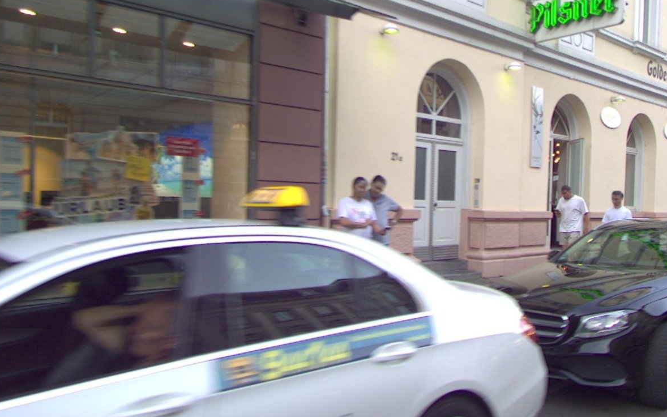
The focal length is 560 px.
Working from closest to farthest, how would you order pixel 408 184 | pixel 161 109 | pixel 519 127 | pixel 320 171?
pixel 320 171 → pixel 408 184 → pixel 519 127 → pixel 161 109

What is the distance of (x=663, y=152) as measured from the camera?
14963 millimetres

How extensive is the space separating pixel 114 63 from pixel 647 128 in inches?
531

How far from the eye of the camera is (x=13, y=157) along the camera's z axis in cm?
617

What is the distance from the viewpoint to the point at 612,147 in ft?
43.5

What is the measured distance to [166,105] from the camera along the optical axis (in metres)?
11.8

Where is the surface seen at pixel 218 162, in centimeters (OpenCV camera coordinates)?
(-161, -62, 807)

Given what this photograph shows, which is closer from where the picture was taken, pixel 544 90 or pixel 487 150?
pixel 487 150

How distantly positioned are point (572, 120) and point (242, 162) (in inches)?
350

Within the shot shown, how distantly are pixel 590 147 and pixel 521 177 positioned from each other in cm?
302

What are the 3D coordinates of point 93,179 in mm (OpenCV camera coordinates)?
(-2837, -337, 6919)

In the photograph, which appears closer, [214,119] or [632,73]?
[214,119]

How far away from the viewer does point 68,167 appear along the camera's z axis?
6.75 meters

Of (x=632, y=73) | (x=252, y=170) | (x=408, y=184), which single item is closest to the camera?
(x=252, y=170)

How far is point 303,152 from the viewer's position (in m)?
7.65

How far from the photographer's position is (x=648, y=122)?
48.7ft

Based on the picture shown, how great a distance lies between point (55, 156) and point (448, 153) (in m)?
6.69

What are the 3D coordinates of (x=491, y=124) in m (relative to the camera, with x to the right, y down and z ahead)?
(2.96, -1.51, 10.34)

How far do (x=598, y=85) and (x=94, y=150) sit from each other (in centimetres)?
1103

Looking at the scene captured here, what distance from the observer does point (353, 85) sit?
8415 mm

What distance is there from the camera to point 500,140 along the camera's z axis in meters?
10.5

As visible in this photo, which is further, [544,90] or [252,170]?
[544,90]

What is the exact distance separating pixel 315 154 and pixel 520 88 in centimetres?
517
